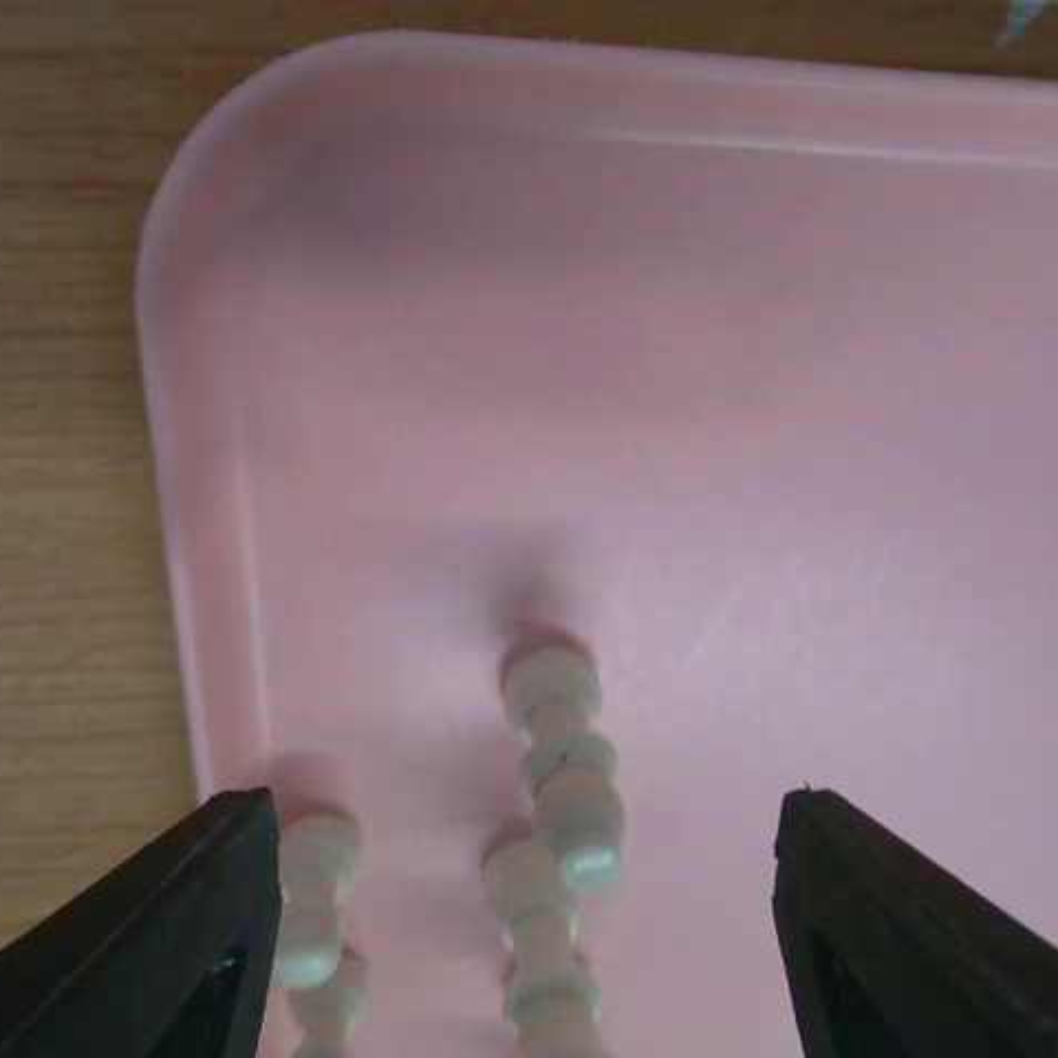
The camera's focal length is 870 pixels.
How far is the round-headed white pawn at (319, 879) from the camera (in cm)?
14.2
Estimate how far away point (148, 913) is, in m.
0.067
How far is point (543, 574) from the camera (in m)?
0.139
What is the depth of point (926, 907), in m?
0.065
